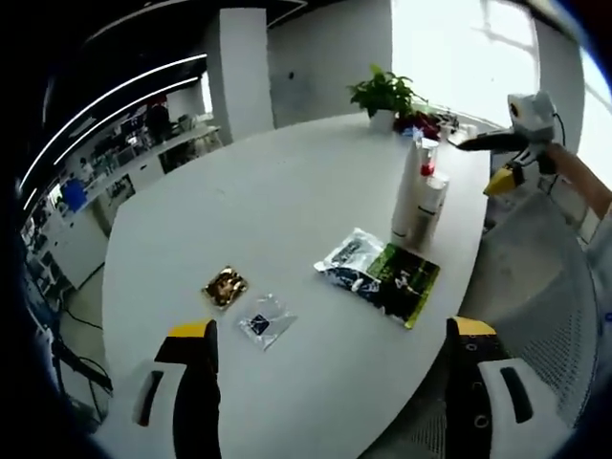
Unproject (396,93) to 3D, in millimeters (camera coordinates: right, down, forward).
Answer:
(351, -718, 791)

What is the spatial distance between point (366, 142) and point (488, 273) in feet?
2.263

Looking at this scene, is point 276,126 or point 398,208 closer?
point 398,208

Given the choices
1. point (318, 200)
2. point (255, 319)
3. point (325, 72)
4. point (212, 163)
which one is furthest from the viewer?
point (325, 72)

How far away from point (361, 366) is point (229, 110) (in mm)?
2857

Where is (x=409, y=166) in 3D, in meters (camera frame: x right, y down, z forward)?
(0.102, -0.085, 0.224)

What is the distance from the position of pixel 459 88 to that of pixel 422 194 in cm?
224.8

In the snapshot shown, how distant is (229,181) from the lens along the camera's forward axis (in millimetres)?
555

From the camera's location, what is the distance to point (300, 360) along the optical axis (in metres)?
0.196

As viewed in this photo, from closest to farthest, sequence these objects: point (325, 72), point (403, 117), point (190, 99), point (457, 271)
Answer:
1. point (457, 271)
2. point (403, 117)
3. point (325, 72)
4. point (190, 99)

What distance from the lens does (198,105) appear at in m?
3.644

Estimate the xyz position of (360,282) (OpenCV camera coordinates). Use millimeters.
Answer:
(47, 64, 272)

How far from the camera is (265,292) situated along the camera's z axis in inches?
10.55

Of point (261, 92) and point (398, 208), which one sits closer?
point (398, 208)

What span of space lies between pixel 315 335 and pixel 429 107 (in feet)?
5.829

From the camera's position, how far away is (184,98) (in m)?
3.238

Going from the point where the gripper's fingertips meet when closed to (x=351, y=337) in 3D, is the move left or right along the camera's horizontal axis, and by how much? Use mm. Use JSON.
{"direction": "right", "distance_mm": 32}

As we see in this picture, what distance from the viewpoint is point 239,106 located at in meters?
2.102

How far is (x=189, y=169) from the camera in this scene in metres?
0.719

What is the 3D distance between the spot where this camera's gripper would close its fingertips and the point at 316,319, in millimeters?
124

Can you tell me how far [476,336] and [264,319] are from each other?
0.233 metres

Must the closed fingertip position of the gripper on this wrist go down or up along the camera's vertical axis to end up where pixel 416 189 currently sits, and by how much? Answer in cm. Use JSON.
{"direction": "up", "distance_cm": 11.1}

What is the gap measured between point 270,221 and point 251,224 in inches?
1.51

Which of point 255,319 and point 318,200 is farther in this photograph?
point 318,200

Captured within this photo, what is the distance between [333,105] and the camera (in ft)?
7.959

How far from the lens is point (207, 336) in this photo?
0.254 ft

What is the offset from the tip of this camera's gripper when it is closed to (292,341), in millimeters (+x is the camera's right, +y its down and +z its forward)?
(-38, 75, 90)
